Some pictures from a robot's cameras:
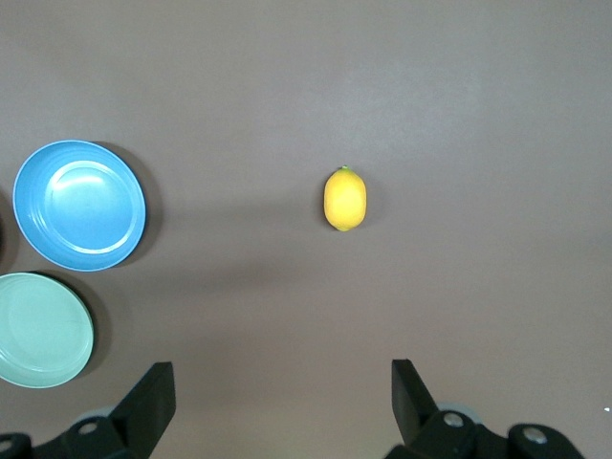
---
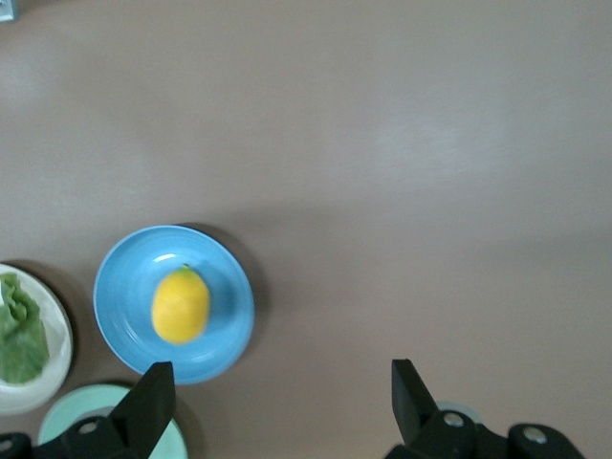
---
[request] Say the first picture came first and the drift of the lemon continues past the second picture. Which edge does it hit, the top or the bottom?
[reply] the bottom
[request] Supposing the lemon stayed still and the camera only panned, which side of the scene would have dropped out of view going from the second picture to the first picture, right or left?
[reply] right
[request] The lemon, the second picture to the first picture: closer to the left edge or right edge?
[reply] right edge
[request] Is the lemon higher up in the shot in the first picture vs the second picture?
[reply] yes
